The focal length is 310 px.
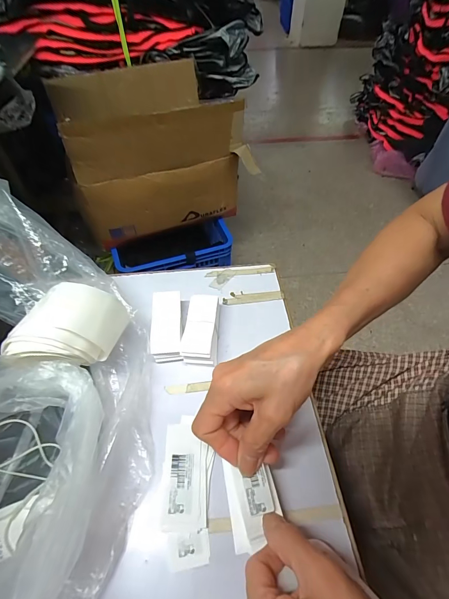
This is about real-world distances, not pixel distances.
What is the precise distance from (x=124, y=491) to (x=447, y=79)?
2.05 meters

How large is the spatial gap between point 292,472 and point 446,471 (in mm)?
128

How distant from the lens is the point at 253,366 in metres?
0.23

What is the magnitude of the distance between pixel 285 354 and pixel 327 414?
0.17 meters

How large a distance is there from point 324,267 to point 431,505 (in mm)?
1208

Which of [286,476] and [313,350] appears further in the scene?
[286,476]

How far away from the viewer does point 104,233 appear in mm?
1010

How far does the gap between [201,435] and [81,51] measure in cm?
139.7

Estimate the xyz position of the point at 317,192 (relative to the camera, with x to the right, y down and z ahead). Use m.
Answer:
(0.532, -0.609, 1.799)

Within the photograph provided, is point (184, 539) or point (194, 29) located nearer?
point (184, 539)

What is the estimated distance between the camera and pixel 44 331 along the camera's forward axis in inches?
10.30

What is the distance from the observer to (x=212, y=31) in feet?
3.63

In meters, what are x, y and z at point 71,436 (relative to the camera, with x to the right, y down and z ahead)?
(-0.114, 0.102, 0.235)

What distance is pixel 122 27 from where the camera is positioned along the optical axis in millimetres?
1043

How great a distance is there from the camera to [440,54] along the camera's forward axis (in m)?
1.60

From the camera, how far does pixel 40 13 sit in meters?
1.04

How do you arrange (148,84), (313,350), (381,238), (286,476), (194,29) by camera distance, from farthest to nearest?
1. (194,29)
2. (148,84)
3. (381,238)
4. (286,476)
5. (313,350)

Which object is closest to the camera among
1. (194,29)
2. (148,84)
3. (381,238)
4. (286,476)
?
(286,476)

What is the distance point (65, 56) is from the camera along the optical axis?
1.11 m

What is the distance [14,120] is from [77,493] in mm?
885

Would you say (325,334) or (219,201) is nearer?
(325,334)

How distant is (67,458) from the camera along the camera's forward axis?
221mm

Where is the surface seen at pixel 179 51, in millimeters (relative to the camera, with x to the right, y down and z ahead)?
(-160, -887, 1128)
